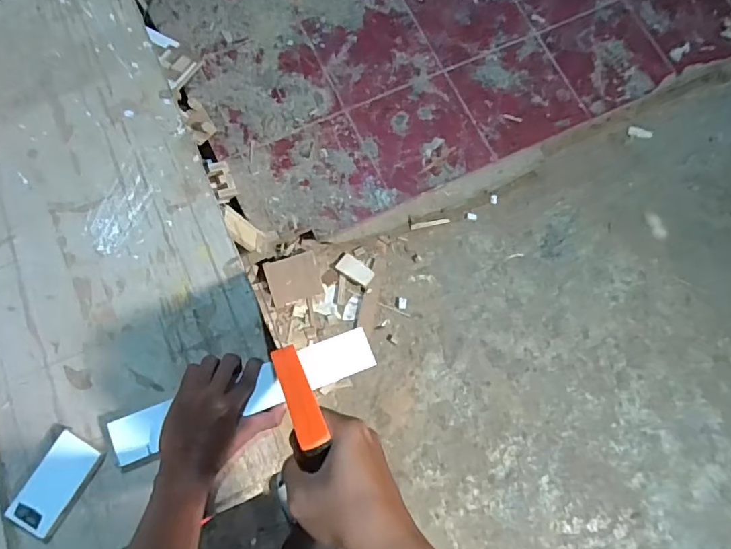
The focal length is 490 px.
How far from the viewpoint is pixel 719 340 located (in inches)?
52.76

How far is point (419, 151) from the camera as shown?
1.265 m

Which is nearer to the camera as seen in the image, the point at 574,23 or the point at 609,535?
the point at 609,535

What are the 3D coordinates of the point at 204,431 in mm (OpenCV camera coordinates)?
(-164, 159, 494)

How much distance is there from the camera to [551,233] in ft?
4.458

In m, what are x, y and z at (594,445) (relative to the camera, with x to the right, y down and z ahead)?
(0.578, 0.431, 1.257)

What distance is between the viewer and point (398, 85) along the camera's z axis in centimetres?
130.0

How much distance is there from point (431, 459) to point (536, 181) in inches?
31.17

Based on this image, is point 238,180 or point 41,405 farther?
point 238,180

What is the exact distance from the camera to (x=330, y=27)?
4.326 feet

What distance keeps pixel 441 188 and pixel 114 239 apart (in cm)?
84.5

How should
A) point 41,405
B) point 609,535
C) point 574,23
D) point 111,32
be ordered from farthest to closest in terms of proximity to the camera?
point 574,23, point 609,535, point 111,32, point 41,405

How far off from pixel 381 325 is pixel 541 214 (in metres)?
0.541

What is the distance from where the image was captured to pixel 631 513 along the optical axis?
1227 millimetres

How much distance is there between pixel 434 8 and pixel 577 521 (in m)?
1.374

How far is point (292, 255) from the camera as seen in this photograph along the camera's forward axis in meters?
1.263

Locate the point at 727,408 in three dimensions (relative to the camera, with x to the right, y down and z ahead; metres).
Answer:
(0.946, 0.350, 1.305)

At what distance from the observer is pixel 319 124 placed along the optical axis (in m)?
1.260

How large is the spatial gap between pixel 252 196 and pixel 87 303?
0.688 m

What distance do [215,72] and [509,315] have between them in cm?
100.5

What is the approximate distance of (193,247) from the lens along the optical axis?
1.940 feet

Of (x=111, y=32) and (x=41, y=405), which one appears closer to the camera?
(x=41, y=405)

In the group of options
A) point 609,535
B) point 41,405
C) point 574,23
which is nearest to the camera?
point 41,405
